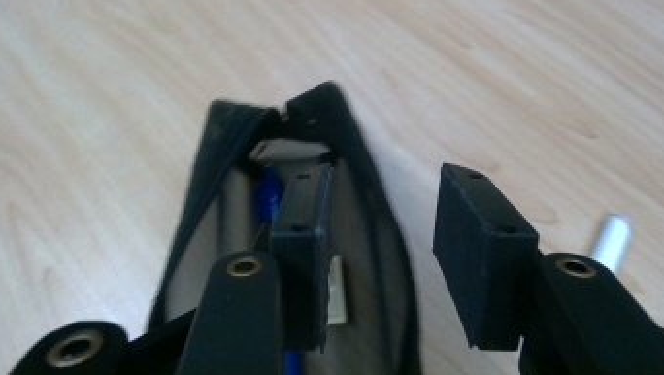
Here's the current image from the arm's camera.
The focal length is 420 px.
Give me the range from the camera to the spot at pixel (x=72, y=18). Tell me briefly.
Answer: Around 307 mm.
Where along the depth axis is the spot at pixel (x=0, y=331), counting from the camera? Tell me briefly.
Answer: The depth is 211 mm.
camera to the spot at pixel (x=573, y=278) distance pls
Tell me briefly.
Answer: That's 66 mm.
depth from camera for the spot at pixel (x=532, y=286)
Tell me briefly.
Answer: Approximately 71 mm.
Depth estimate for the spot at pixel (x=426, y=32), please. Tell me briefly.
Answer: Roughly 291 mm.
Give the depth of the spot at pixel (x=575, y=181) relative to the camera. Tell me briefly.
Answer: I'd say 236 mm.
